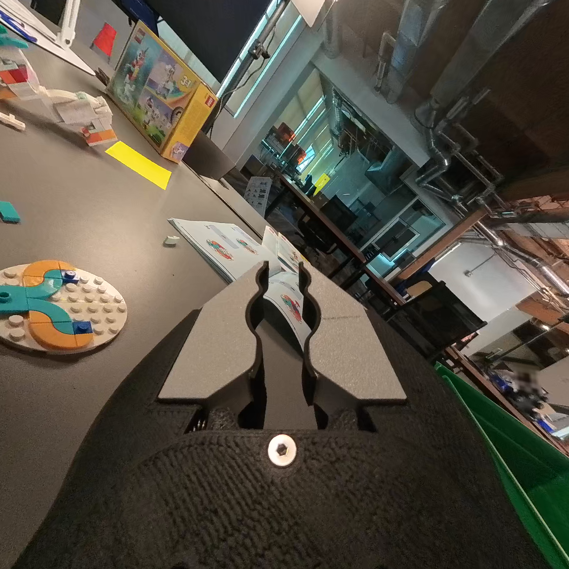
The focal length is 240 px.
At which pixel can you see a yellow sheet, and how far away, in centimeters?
[138, 164], 34.6 centimeters

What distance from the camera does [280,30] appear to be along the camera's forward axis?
13.201ft

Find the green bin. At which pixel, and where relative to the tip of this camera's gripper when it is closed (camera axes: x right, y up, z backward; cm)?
[523,461], offset (31.2, -24.5, -15.8)

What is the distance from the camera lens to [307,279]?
0.384ft

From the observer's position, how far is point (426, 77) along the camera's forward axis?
11.868ft

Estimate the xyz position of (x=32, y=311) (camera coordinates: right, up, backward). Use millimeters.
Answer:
(-128, -14, -121)

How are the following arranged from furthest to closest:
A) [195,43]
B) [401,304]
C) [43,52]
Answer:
1. [401,304]
2. [195,43]
3. [43,52]

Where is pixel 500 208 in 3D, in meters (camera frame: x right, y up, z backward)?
(3.895, 1.366, -4.306)

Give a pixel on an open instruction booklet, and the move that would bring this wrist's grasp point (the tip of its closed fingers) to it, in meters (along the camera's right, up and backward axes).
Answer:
(221, 246), offset (-0.088, 0.040, -0.182)

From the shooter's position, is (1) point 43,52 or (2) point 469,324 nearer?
(1) point 43,52

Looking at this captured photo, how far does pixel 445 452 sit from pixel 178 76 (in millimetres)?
569

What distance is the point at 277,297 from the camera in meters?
0.298

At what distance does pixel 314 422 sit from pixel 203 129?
830 millimetres

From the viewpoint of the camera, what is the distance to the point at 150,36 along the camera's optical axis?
1.377 ft

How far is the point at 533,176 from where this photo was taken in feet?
11.234

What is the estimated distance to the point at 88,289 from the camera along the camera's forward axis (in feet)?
0.500

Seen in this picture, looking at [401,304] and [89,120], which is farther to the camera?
[401,304]

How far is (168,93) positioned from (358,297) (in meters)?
4.763

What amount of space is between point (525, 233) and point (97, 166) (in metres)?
5.388

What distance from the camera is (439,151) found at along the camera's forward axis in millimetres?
4039

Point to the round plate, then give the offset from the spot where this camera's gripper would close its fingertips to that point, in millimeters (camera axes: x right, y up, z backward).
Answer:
(63, 304), offset (-127, -25, 16)
